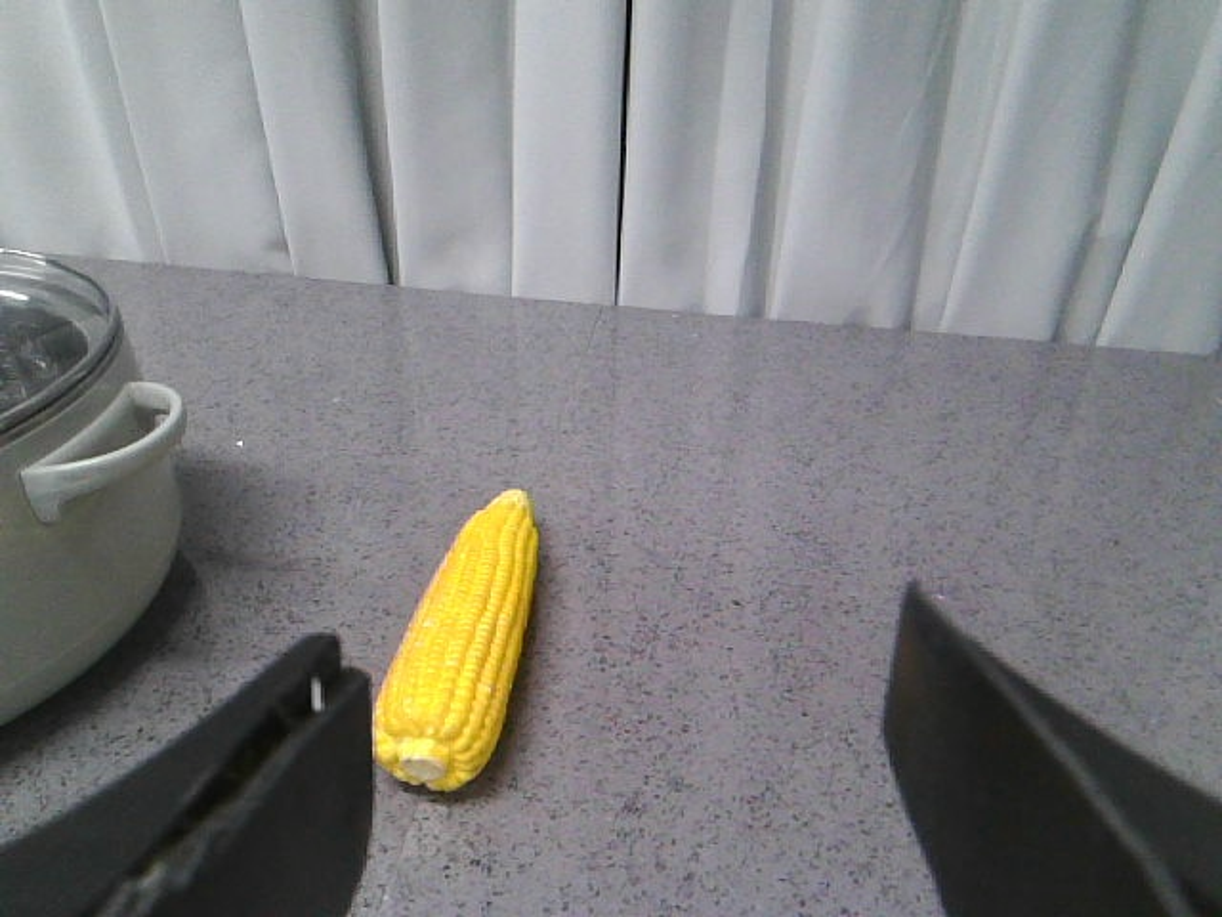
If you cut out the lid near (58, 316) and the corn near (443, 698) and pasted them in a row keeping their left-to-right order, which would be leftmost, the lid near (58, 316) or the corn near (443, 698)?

the lid

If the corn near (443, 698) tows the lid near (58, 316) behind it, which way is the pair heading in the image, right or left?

right

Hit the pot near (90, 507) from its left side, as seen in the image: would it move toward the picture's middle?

yes

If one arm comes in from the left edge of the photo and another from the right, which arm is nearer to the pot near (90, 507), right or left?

left

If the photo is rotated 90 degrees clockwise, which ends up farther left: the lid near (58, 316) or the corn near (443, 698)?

the corn

